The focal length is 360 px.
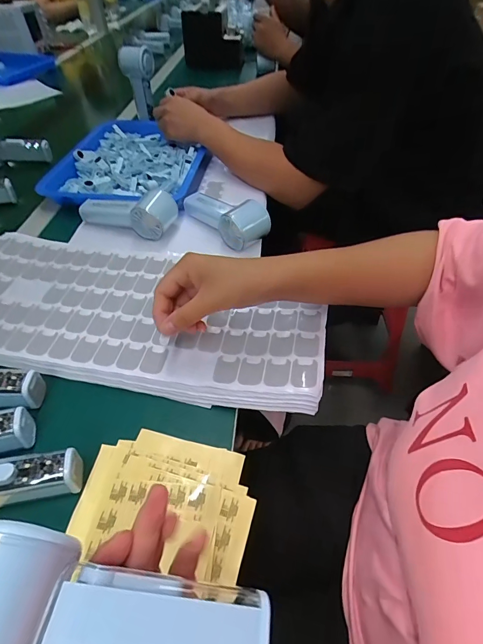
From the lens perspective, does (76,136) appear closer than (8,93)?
No

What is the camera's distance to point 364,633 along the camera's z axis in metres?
0.314

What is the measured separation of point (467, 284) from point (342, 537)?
28.9cm

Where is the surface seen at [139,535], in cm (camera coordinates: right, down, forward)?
(-5.4, 11.2, 18.8)

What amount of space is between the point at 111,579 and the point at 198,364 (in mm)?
220

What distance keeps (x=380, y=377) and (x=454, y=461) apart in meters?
0.902

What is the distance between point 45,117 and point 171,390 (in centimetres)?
169.5

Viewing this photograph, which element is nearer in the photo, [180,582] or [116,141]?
[180,582]

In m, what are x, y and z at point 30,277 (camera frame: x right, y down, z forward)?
(-0.282, -0.060, 0.478)

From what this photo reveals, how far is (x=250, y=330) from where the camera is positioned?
40.3cm

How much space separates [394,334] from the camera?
0.968 m

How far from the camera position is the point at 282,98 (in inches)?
35.38

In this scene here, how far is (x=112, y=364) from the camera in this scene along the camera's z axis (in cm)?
38.0

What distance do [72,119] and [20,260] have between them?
1453mm

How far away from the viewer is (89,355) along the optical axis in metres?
0.388

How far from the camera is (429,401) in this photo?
25.0 cm

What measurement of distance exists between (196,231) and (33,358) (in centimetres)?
30.6

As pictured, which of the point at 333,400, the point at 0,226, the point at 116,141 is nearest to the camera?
the point at 0,226

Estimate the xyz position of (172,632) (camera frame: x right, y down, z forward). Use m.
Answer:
(-0.031, 0.140, 0.161)

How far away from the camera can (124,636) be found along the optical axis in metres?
0.157

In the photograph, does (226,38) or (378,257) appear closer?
(378,257)

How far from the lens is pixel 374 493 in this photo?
352mm

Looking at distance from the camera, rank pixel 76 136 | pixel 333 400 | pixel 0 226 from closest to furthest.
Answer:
pixel 0 226 → pixel 333 400 → pixel 76 136
